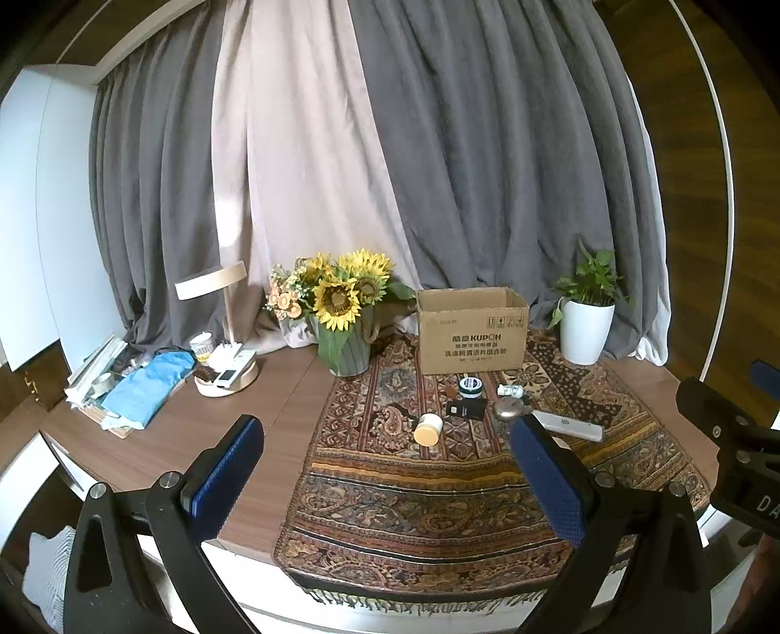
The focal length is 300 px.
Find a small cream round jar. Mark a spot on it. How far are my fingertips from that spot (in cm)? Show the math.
Where the fingertips would meet: at (386, 409), depth ~ 13.1 cm
Small cream round jar: at (428, 427), depth ~ 43.8 cm
Forward = object depth - fingertip depth = 43.8 - 13.1 = 30.7 cm
Right of the fingertips ~ 6.4 cm
Down from the fingertips ~ 11.3 cm
Total distance = sqrt(forward**2 + right**2 + down**2) = sqrt(30.7**2 + 6.4**2 + 11.3**2) = 33.3 cm
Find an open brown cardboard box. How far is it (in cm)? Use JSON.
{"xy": [473, 330], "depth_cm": 58.0}
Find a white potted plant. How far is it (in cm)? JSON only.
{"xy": [587, 317], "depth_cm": 54.3}
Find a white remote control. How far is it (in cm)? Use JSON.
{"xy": [568, 426], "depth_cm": 41.7}
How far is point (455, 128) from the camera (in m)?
0.538
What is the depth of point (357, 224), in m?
0.672
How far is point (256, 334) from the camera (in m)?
0.838
